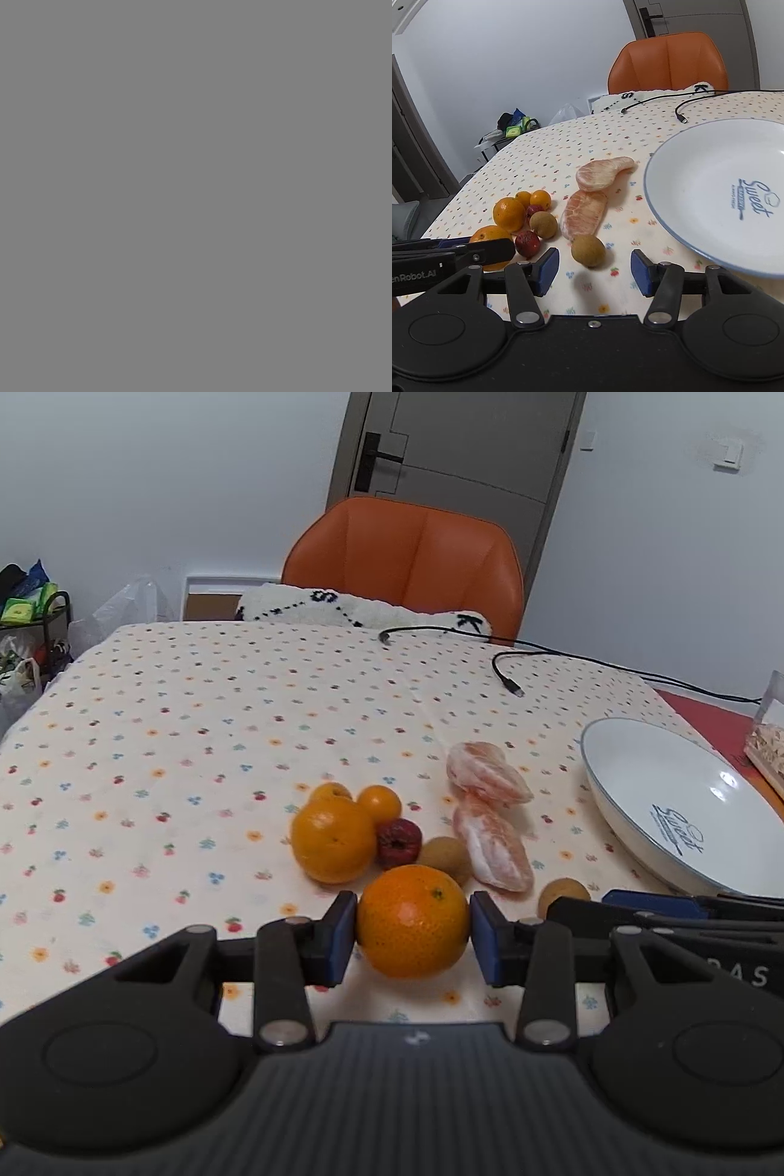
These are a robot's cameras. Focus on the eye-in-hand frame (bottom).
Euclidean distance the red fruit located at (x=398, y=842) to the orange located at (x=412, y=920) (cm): 8.6
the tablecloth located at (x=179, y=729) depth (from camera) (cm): 28.5
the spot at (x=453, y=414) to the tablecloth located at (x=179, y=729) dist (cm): 166.1
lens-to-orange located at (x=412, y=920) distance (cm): 12.8
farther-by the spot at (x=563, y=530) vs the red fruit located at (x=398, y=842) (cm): 125.6
